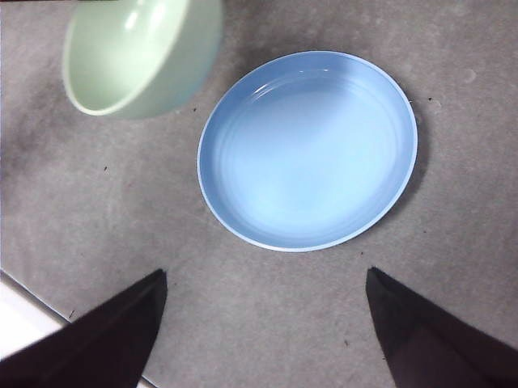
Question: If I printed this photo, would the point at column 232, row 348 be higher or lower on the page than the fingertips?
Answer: Lower.

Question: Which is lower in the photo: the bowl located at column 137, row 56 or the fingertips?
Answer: The fingertips.

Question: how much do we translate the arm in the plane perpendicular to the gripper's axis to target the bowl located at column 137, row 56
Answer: Left: 11.5 centimeters and up: 6.8 centimeters.

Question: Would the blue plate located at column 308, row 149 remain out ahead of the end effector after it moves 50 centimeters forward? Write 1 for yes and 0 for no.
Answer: 0

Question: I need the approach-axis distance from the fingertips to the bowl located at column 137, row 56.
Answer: 24.9 centimeters.

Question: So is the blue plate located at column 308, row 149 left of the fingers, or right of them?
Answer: Right.

